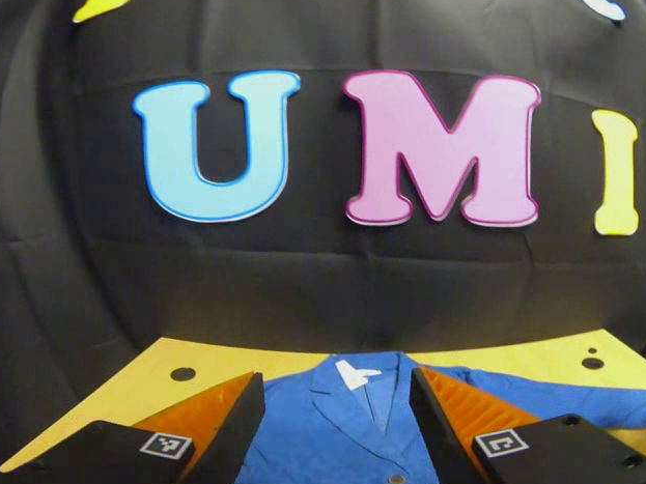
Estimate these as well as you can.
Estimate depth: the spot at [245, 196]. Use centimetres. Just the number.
55.8
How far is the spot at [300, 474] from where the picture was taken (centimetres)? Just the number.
33.2
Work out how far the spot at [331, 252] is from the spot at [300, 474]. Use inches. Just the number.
16.2
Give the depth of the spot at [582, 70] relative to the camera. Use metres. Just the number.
0.392
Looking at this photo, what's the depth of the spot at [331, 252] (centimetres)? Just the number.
58.0
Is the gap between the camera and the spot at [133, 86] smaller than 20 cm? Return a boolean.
false
